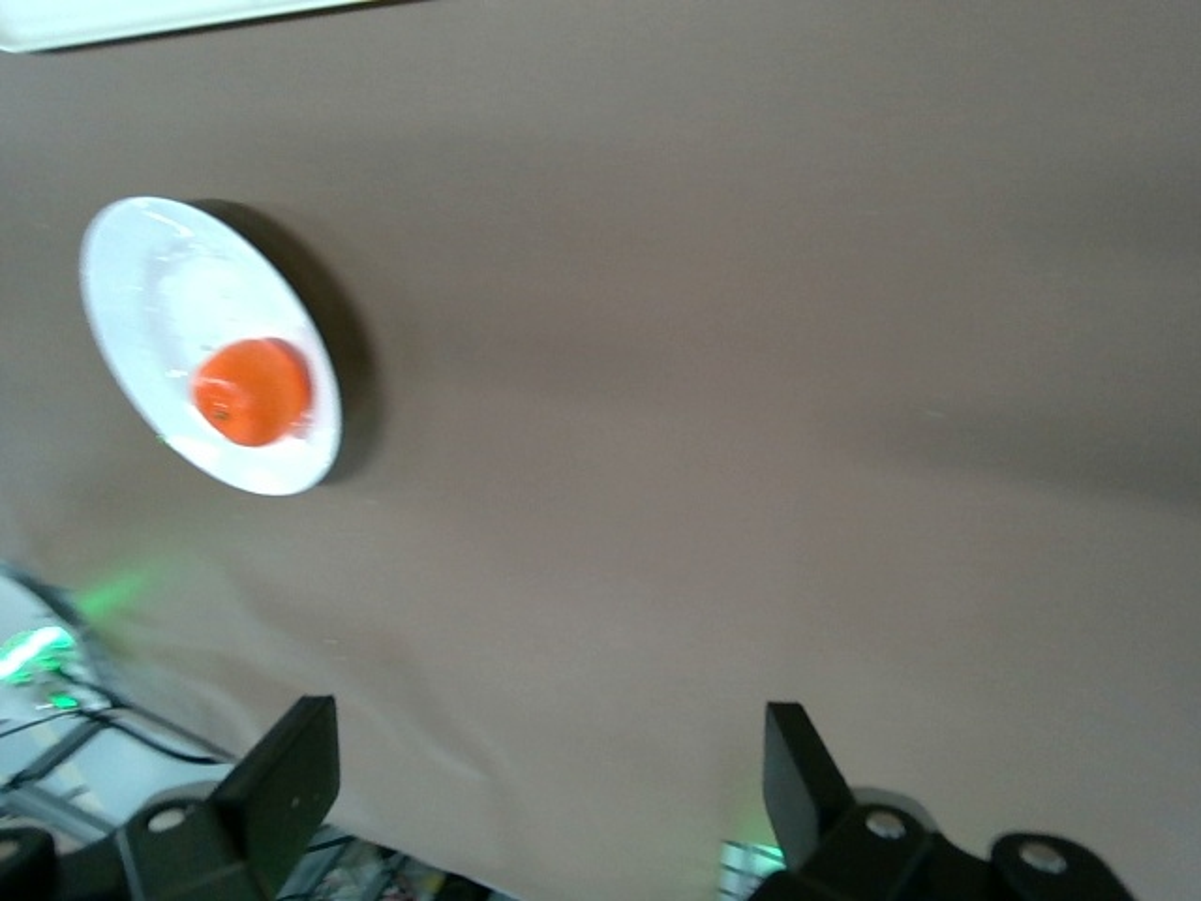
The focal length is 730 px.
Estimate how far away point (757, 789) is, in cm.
55.4
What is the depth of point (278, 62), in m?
0.409
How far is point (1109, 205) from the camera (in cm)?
29.2
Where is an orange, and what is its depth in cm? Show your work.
Pixel: (252, 393)
Opposite edges: (231, 346), (277, 439)
Size in the image = sqrt((277 - 231)^2 + (439 - 346)^2) = 104 px
Real size ≈ 6.9 cm
Depth = focal length * real size / size in the image = 730 * 6.9 / 104 = 48.4 cm
